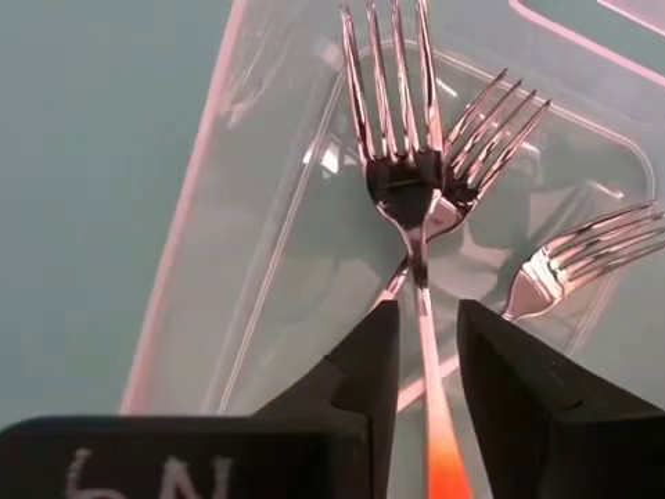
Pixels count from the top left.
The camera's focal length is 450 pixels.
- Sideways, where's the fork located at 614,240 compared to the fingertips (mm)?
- 69 millimetres right.
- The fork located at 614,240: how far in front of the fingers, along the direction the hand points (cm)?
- Approximately 5.9 centimetres.
